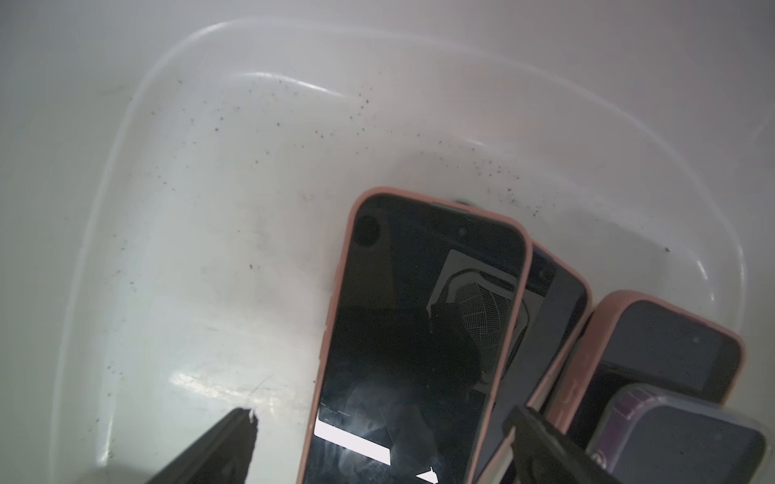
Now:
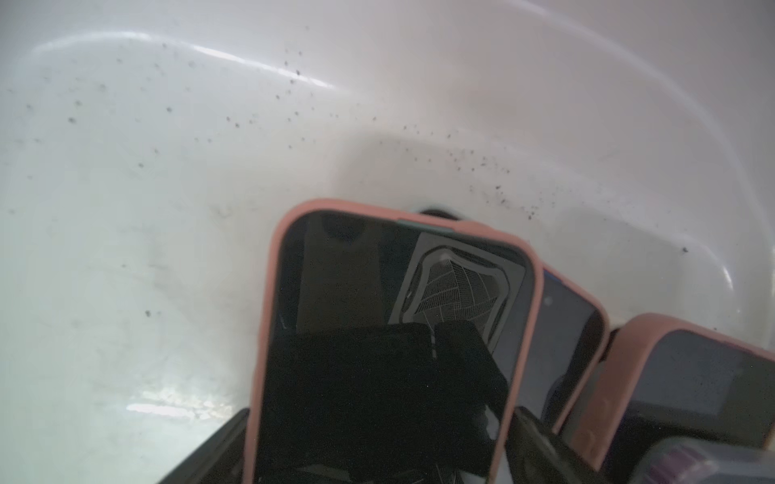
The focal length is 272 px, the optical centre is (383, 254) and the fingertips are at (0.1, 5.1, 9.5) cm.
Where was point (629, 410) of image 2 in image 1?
[604, 364]
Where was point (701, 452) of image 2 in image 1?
[656, 391]
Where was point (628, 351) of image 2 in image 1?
[604, 316]
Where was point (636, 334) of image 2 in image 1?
[611, 302]
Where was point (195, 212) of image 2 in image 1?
[288, 196]
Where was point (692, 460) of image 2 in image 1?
[648, 395]
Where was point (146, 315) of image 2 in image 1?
[250, 267]
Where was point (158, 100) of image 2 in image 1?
[272, 118]
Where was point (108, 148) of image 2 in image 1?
[236, 149]
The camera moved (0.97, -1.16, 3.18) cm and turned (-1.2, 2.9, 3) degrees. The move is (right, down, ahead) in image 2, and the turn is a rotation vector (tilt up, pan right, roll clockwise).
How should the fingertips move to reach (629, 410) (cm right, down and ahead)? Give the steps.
Same point in image 1: (604, 364)
Lens distortion: small
With the camera's turn undone = (604, 364) rotated by (1.2, -2.9, -3) degrees = (585, 343)
Shift in y = 343 - 410 = -67 px
Pixels from centre = 343 - 254 = 89 px
Depth = (focal length × move down - pixels from centre × move ahead) / shift = (272 × (-1.16) - 89 × 3.18) / (-67) = (-315.52 - 283.02) / (-67) = -598.54 / (-67) = 8.9 cm
Right of the camera ≈ 8.1 cm
Down from the camera ≈ 4.8 cm
From the fingertips = (right, down, depth) - fingertips = (8.1, 4.8, 8.9) - (0.1, 5.1, 9.5) = (8.0, -0.3, -0.6) cm
Would the fingertips close on that exact spot? no
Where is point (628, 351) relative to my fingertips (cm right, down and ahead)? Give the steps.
Same point in image 1: (604, 316)
Lens distortion: small
With the camera's turn undone = (604, 316) rotated by (1.2, -2.9, -3) degrees = (584, 297)
Shift in y = 297 - 351 = -54 px
Pixels from centre = 297 - 254 = 43 px
Depth = (focal length × move down - pixels from centre × move ahead) / shift = (272 × (-1.16) - 43 × 3.18) / (-54) = (-315.52 - 136.74) / (-54) = -452.26 / (-54) = 8.4 cm
Right of the camera ≈ 7.6 cm
Down from the camera ≈ 2.8 cm
From the fingertips = (right, down, depth) - fingertips = (7.6, 2.8, 8.4) - (0.1, 5.1, 9.5) = (7.5, -2.3, -1.1) cm
Would the fingertips close on that exact spot? no
